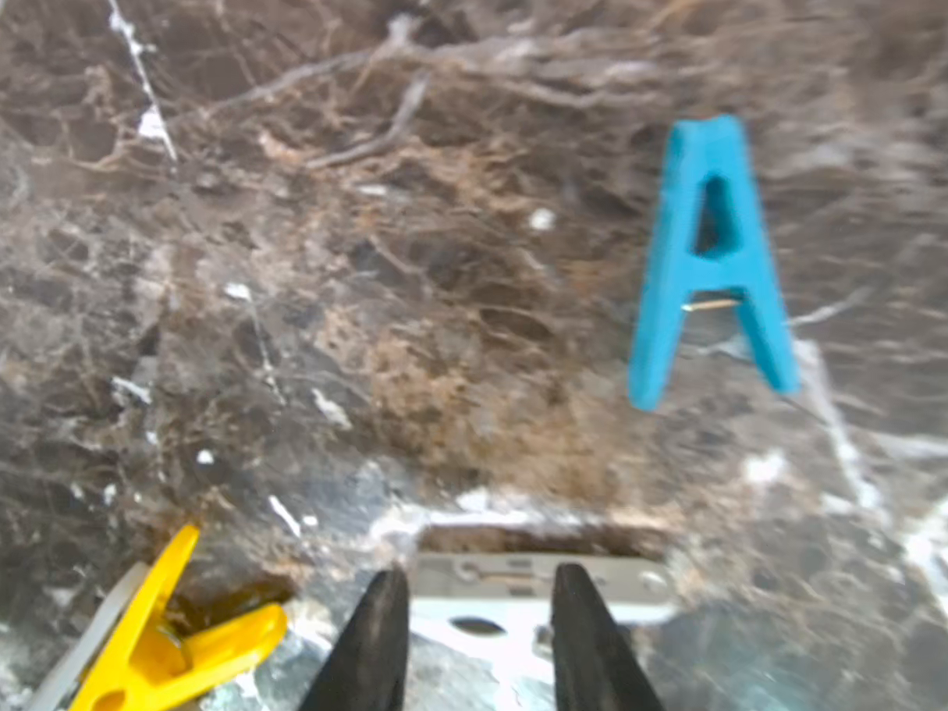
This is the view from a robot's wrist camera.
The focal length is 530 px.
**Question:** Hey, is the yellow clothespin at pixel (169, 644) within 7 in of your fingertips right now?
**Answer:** yep

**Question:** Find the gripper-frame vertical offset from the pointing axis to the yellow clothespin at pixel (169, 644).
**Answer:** 1.2 in down

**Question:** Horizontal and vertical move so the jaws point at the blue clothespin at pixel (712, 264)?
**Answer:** 1.6 in to the right; 2.1 in up

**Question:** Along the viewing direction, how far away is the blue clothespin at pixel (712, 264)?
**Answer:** 3.6 in

